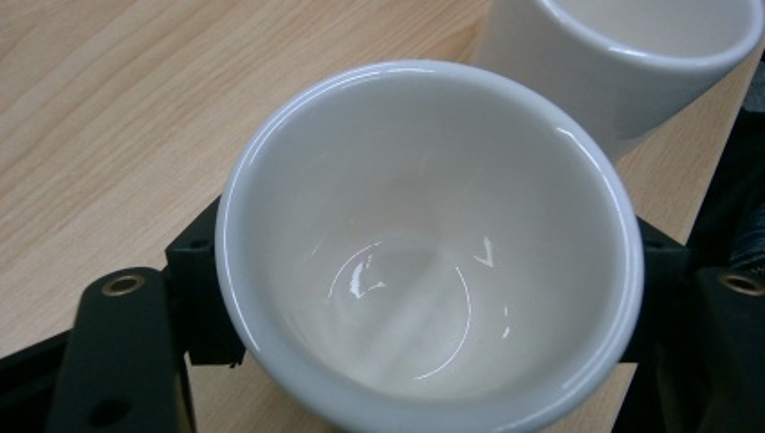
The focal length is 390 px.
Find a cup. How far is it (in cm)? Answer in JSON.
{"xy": [428, 253], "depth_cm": 10.3}
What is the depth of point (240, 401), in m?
0.11
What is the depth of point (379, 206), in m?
0.10
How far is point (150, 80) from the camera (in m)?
0.15
